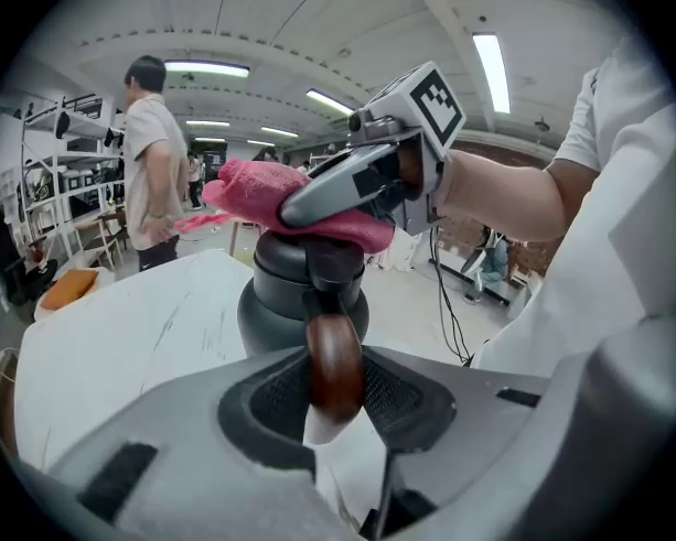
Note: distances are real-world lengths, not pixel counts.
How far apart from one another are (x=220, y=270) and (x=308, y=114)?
5.188m

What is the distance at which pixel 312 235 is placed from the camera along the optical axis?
0.468ft

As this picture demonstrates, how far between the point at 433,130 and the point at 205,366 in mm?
406

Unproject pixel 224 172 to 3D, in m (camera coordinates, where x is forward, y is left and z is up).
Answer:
(0.090, 0.077, 0.067)

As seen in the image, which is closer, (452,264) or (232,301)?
(232,301)

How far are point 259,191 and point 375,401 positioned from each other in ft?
0.492

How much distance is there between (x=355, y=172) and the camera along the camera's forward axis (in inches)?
4.31

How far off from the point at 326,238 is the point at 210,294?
36.3 centimetres

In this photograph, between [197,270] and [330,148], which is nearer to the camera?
[197,270]

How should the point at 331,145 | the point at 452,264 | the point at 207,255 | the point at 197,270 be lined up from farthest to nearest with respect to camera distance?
1. the point at 331,145
2. the point at 452,264
3. the point at 207,255
4. the point at 197,270

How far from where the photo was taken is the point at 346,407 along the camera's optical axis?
0.256ft

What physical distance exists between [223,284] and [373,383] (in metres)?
0.436

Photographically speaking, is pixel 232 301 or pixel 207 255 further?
pixel 207 255

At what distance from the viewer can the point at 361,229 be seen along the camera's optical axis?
5.99 inches

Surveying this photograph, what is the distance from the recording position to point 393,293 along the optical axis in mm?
2082

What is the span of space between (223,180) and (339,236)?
102mm

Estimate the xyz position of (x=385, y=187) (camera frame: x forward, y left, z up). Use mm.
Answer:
(124, -39, 67)

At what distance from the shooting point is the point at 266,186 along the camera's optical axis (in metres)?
0.102

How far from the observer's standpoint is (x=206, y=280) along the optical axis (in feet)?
1.238

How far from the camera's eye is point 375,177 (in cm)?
11.5

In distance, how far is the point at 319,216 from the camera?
0.122 m

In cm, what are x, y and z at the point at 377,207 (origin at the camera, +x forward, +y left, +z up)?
(17.8, -4.5, 7.1)

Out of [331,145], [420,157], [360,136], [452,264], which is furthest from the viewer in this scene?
[331,145]
